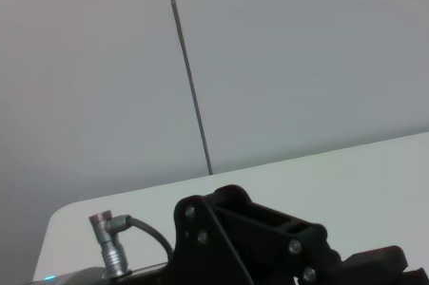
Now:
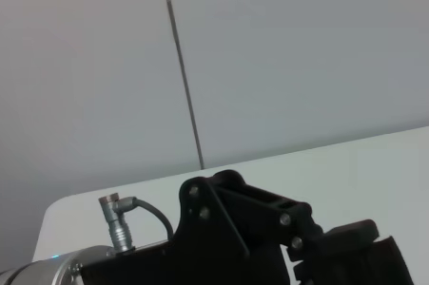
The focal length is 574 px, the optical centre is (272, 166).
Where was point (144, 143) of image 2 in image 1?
[149, 148]
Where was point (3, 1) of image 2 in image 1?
[3, 2]
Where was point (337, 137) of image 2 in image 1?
[349, 140]
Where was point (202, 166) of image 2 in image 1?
[210, 171]
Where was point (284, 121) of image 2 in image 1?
[294, 124]
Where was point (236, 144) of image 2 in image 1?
[244, 149]
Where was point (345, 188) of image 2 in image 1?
[358, 194]
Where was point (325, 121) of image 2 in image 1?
[337, 124]
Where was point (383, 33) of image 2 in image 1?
[397, 32]
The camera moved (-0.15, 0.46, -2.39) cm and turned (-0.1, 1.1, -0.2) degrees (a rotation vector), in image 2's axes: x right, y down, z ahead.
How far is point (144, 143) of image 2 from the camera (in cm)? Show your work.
Same point in image 1: (149, 148)
Lens distortion: small
With the camera's turn undone = (149, 148) rotated by (0.1, -1.1, 0.2) degrees = (137, 146)
Disparity in x = 137 - 144 = -7 px, too small to triangulate
Estimated depth ≈ 68.5 cm
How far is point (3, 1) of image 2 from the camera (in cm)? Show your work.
Same point in image 1: (3, 2)
Lens distortion: small
With the camera's turn undone = (3, 2) rotated by (0.1, -1.1, 0.2) degrees = (-10, -2)
Disparity in x = -10 - 3 = -13 px
Pixels from centre = -10 - 272 = -282 px
Depth = (focal length × move right - pixels from centre × move ahead) / disparity = (574 × (-0.15) - (-282) × (-2.39)) / (-13) = (-86.1 - 673.98) / (-13) = -760.08 / (-13) = 58.5 cm
